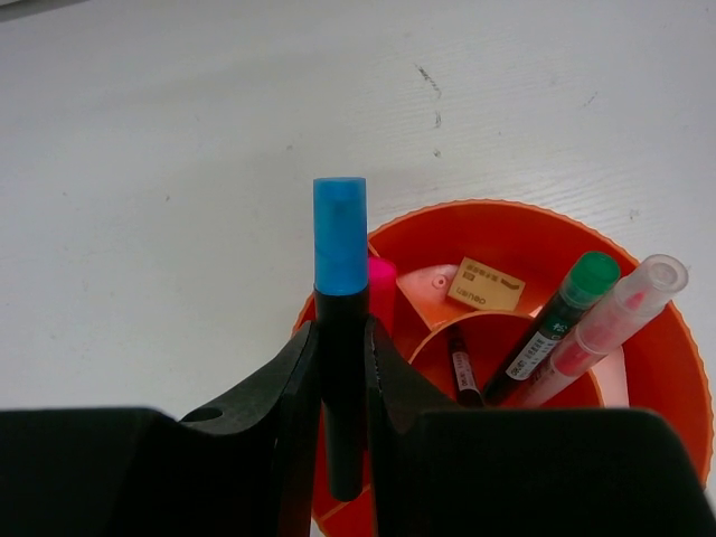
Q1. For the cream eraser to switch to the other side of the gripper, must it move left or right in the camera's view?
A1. left

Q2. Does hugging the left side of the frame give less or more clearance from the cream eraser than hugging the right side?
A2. more

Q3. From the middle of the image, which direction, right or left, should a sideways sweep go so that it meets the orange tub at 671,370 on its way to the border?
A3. right

